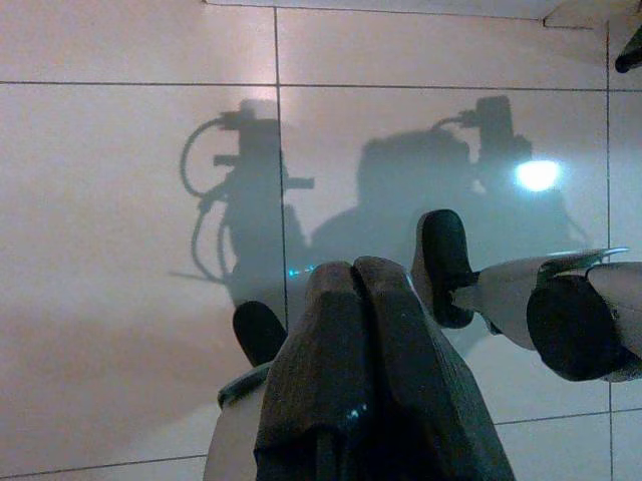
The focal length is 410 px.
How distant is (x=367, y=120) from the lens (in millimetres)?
628

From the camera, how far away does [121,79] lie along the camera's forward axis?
0.576 metres

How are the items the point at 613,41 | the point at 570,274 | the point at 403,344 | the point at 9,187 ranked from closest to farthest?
the point at 403,344, the point at 570,274, the point at 9,187, the point at 613,41

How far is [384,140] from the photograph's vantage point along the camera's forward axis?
0.634 meters

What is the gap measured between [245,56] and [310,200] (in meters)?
0.232

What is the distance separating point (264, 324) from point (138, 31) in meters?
0.462

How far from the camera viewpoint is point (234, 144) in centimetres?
60.3

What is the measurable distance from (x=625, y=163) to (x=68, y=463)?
1028mm

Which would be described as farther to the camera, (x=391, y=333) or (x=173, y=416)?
(x=173, y=416)

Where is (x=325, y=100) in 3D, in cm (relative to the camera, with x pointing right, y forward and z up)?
(-0.3, 61.7, 21.2)

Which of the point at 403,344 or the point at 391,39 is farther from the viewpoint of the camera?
the point at 391,39

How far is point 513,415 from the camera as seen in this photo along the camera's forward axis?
2.336 feet

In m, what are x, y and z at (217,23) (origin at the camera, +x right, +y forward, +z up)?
(-0.160, 0.586, 0.314)

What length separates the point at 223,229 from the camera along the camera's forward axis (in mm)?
614

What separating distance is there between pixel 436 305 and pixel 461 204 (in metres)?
0.168

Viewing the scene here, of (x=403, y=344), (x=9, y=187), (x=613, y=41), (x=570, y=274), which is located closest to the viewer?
(x=403, y=344)

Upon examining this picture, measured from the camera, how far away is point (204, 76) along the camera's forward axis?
589 millimetres

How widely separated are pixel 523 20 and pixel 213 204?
573 mm

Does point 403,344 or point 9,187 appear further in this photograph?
point 9,187

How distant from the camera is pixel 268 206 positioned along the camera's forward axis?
2.028ft

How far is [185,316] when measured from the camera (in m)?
0.617

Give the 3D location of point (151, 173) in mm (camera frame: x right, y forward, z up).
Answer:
(-256, 592, 97)

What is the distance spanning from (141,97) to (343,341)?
2.045ft
